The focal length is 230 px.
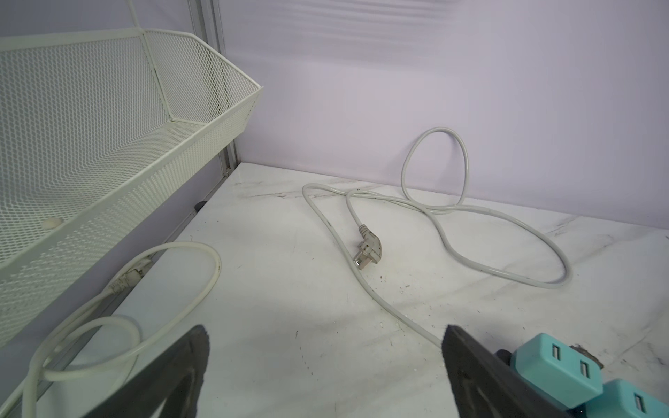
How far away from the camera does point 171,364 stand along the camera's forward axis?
0.073m

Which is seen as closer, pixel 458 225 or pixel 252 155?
pixel 458 225

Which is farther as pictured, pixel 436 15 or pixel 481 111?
pixel 481 111

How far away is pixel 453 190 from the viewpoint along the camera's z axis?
506mm

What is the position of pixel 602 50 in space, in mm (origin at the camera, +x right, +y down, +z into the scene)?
(406, -215, 348)

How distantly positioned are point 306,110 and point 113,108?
0.968 ft

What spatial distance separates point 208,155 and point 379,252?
0.232 m

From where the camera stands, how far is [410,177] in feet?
1.656

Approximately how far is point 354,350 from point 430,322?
9.9cm

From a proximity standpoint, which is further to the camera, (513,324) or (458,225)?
(458,225)

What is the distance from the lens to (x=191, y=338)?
0.084 metres

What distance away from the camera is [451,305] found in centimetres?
29.5

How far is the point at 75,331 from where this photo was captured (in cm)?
24.1

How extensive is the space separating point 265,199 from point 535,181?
0.532 m

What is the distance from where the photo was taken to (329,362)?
23.9 cm

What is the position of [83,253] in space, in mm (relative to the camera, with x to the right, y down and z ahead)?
(-137, 25, 131)

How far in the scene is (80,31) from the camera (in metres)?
0.234

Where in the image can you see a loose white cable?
(368,248)
